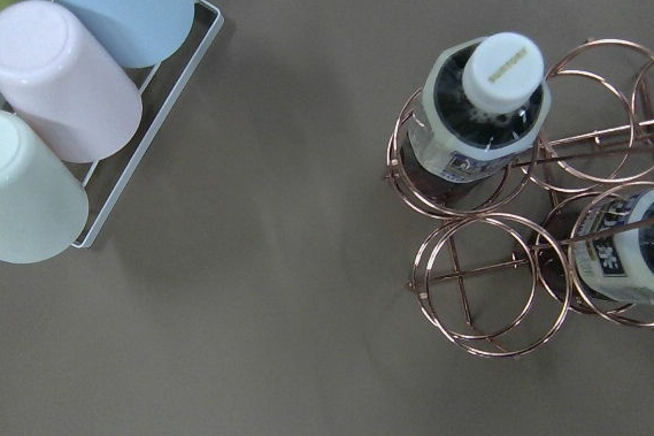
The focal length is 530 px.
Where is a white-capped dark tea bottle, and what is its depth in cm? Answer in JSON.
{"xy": [484, 99], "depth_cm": 27.3}
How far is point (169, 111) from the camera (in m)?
0.490
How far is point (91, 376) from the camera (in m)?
0.494
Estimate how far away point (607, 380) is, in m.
0.449
